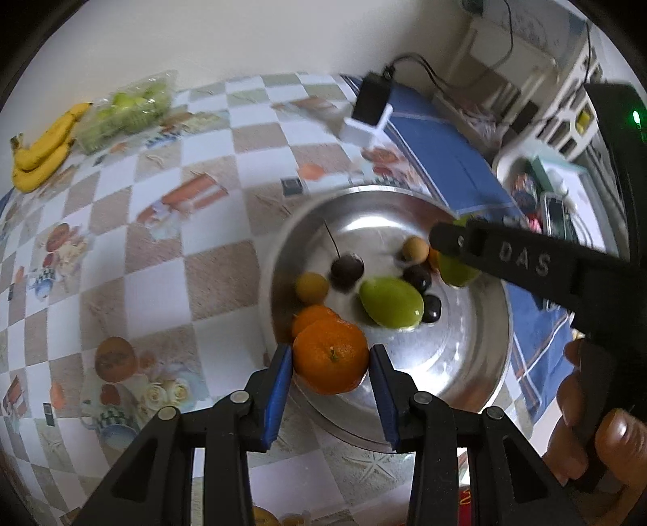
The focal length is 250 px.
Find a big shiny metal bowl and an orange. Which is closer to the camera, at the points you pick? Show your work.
Big shiny metal bowl: pixel (457, 358), depth ≈ 20.7 cm
Orange: pixel (331, 349), depth ≈ 10.6 cm
Compare the depths: 10.6 < 20.7
Answer: orange
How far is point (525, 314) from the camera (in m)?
0.246
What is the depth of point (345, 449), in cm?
16.2
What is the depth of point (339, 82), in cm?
35.5
